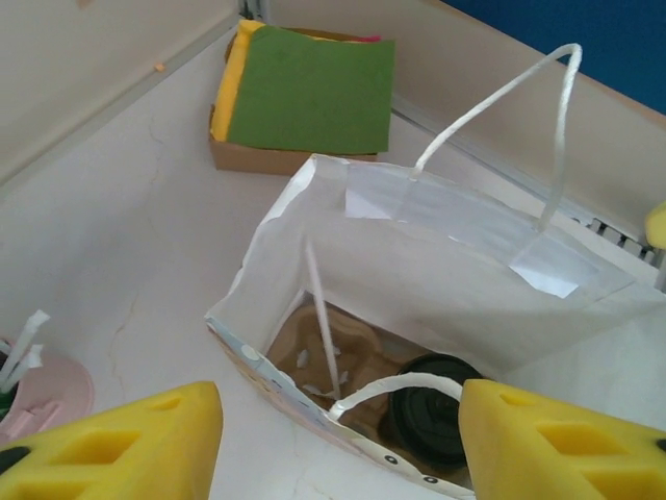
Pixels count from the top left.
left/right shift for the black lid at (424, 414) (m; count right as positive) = 0.068
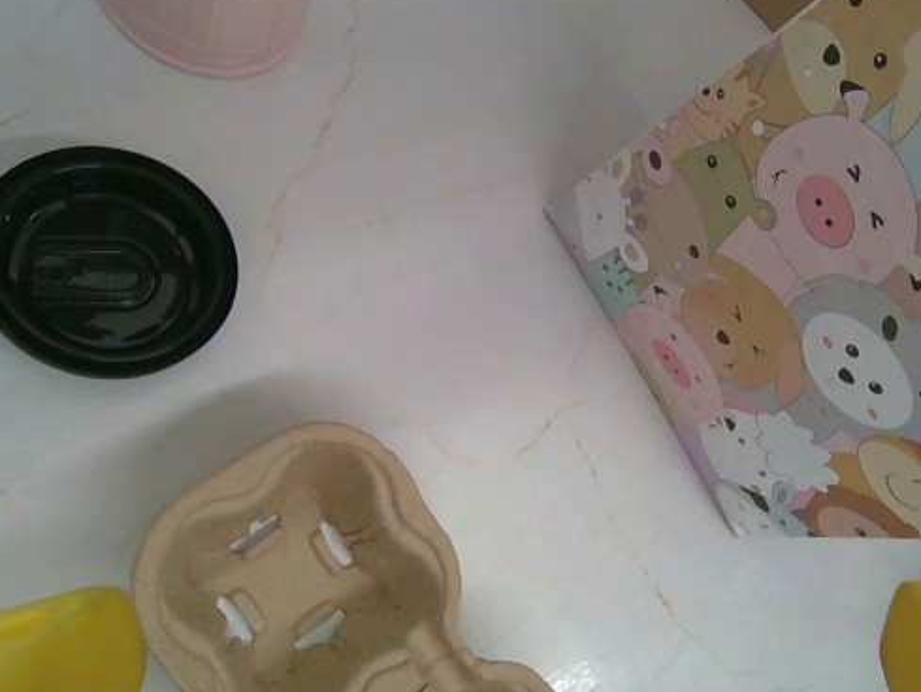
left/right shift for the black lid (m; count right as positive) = -0.157
